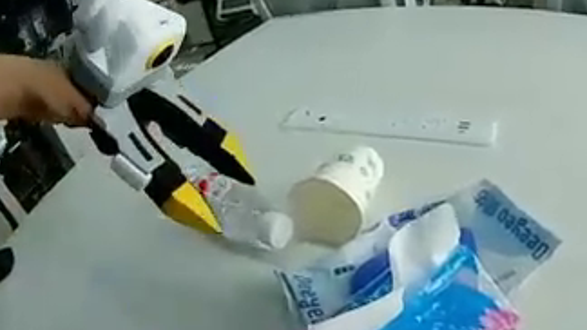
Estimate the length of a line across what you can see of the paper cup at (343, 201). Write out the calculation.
Physical size: about 6.8 cm
Edge pixels: (322, 165), (360, 229)
Size in the image = sqrt((360 - 322)^2 + (229 - 165)^2) = 74 px
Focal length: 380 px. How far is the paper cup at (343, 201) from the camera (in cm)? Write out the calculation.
Depth = focal length * physical size / size in the image = 380 * 6.8 / 74 = 34.9 cm
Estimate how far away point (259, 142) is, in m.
0.542
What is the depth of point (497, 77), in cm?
56.8
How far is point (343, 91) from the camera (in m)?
0.615
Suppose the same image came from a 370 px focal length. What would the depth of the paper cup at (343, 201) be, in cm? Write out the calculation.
Depth = focal length * physical size / size in the image = 370 * 6.8 / 74 = 34.0 cm
